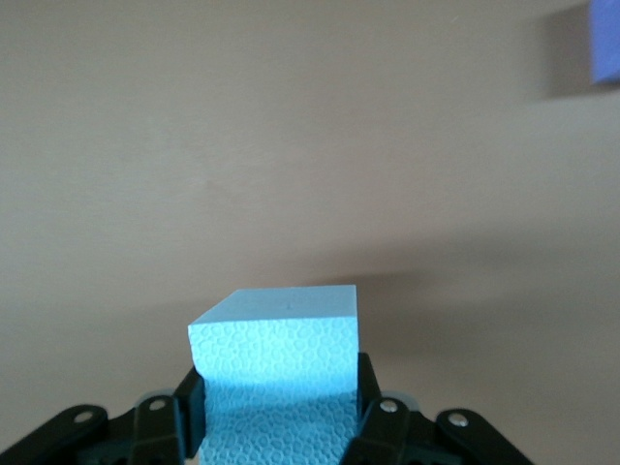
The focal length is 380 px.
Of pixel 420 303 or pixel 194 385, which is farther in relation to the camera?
pixel 420 303

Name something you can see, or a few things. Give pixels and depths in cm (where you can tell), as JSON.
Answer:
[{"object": "blue block", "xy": [276, 355], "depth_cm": 12.3}, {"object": "purple block", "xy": [606, 44]}]

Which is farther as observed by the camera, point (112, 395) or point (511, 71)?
point (112, 395)

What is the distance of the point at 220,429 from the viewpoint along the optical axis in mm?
127

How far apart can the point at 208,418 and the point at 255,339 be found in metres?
0.033

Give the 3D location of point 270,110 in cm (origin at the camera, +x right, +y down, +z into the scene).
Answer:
(-3.2, -9.5, 28.8)

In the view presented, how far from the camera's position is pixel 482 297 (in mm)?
296

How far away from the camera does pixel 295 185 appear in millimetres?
292

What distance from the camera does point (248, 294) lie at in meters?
0.173

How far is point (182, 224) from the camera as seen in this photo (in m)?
0.295

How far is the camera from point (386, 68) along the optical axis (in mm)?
285

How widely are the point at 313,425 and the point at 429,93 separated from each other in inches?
9.94

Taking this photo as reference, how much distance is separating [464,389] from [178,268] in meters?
0.249

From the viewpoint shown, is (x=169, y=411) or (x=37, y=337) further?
(x=37, y=337)

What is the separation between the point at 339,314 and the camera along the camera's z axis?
12.6 centimetres

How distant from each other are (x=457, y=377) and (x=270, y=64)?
0.287 meters

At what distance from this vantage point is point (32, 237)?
297 millimetres

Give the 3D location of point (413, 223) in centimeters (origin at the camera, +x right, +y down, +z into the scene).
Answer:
(7.9, -0.8, 29.3)
